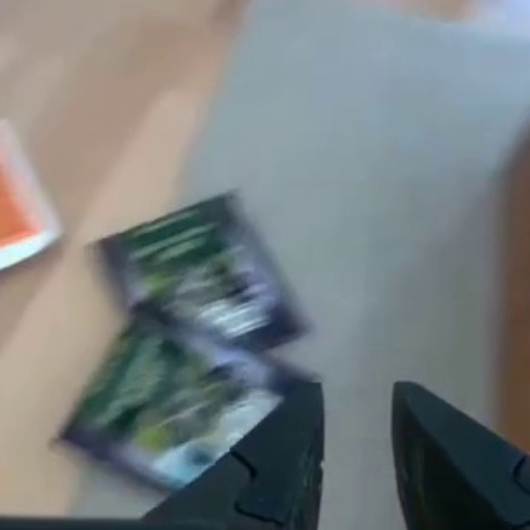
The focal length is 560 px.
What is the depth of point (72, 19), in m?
0.309
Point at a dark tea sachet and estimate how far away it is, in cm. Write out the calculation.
Location: (190, 265)
Edges: (160, 309), (265, 252)
Size in the image = √((265 − 160)² + (309 − 252)²) = 119 px
Actual size ≈ 5.3 cm
Distance from the camera = focal length × actual size / size in the image = 560 × 5.3 / 119 = 24.9 cm
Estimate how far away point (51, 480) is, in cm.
19.2
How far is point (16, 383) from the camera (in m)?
0.207
